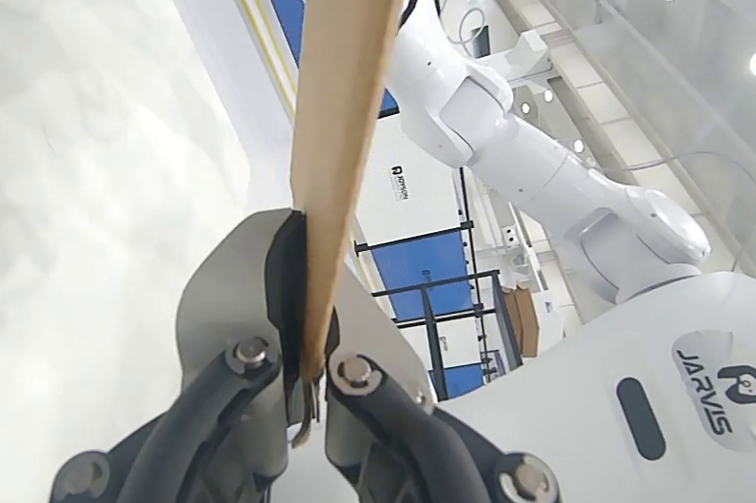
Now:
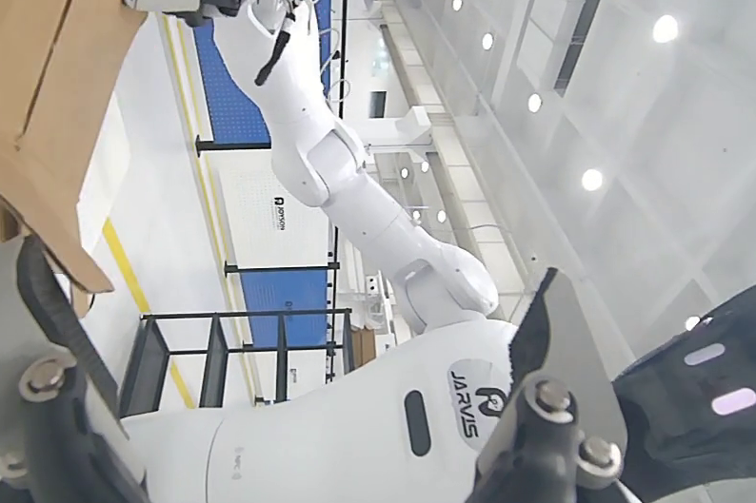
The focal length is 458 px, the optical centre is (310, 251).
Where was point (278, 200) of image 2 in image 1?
[396, 169]
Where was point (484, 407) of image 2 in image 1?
[733, 393]
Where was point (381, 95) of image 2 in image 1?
[483, 31]
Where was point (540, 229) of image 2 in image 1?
[705, 137]
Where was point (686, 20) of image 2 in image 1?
out of view
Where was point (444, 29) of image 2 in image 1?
out of view
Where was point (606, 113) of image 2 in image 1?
out of view
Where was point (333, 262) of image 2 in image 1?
[466, 222]
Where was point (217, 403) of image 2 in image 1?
hidden
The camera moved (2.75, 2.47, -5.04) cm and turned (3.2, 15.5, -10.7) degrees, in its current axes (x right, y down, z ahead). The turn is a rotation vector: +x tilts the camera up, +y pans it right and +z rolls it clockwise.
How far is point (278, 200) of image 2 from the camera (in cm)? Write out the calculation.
Match in image 1: (396, 169)
Lens distortion: small
With the camera's turn undone = (396, 169) rotated by (-3.2, -15.5, 10.7) degrees = (283, 202)
Disparity in x = 283 - 278 = 5 px, too small to triangulate
Depth: about 384.6 cm
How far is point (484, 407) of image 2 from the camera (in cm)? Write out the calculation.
Match in image 1: (733, 393)
Lens distortion: too large to triangulate
Depth: about 44.4 cm
